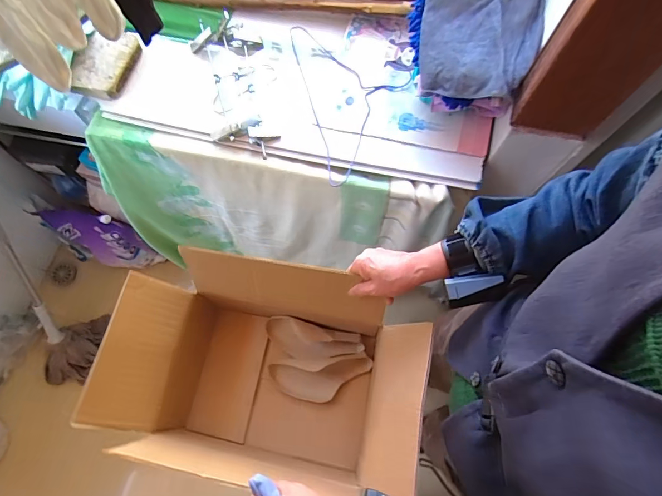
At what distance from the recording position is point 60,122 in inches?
39.27

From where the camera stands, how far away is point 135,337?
2.020 feet

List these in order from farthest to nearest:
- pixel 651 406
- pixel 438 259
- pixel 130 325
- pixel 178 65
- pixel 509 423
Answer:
pixel 178 65 > pixel 130 325 > pixel 438 259 > pixel 509 423 > pixel 651 406

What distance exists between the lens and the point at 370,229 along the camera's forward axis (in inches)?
33.84

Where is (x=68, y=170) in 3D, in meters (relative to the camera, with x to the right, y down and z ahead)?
(-0.857, -0.252, 1.193)

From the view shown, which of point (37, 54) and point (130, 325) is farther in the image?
point (130, 325)

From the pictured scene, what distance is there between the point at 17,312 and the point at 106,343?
1135 mm

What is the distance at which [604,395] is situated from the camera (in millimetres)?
213

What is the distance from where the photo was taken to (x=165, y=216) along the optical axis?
3.182 ft

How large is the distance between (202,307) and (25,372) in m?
1.200

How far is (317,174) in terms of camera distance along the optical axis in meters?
0.719

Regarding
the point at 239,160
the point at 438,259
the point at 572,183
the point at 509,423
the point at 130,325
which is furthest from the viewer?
the point at 239,160

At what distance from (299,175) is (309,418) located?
0.463 meters

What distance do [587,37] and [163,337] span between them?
73.7cm

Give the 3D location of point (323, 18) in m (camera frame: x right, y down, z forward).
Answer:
(-0.020, -0.500, 0.833)

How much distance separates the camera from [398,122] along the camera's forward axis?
2.417ft

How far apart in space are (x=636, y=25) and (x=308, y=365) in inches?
25.93

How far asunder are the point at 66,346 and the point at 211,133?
1066 millimetres

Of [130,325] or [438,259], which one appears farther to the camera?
[130,325]

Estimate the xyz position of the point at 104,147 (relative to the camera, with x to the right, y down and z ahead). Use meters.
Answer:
(-0.465, -0.207, 0.753)

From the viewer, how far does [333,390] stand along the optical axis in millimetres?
725

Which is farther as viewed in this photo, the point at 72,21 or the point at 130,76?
the point at 130,76

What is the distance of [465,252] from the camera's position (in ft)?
1.618
